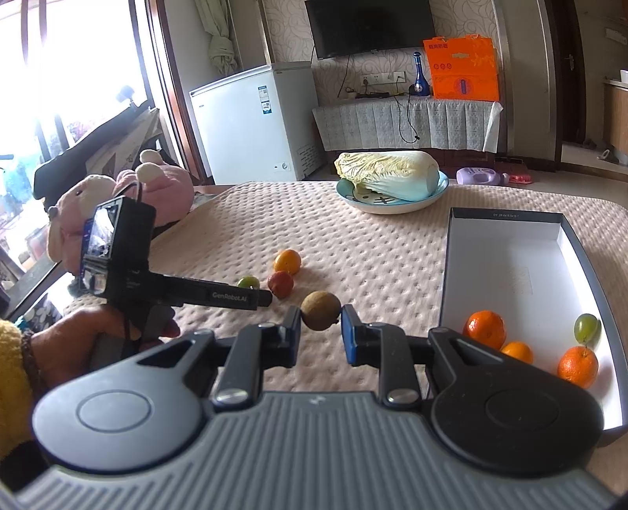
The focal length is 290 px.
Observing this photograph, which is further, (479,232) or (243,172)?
(243,172)

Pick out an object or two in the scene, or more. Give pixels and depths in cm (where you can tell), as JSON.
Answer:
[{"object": "pink plush toy", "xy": [167, 191], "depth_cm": 55.3}, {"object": "green grape", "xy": [587, 328]}, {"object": "grey box", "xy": [510, 251], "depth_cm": 31.5}, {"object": "brown kiwi", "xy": [321, 310]}]

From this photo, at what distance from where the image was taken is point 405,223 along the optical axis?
43.1 cm

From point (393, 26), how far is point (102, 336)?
218.3 centimetres

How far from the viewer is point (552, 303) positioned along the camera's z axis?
22.9cm

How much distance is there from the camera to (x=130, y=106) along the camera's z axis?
1.12 metres

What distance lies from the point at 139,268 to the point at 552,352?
0.35 m

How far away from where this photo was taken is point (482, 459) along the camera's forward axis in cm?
3.3

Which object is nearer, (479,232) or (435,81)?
(479,232)

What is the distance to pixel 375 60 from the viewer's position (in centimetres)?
182.2

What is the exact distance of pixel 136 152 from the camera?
44.03 inches

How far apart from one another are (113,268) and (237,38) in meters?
2.77

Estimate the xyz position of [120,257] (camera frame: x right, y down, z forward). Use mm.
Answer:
(-142, 11, 174)

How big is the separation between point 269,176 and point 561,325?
200.5cm

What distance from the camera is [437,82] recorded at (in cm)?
140.2

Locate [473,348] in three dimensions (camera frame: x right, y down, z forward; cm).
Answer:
(4.5, 3.1, 7.2)

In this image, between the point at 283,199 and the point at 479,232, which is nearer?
the point at 479,232

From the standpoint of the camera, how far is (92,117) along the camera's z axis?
4.887 feet
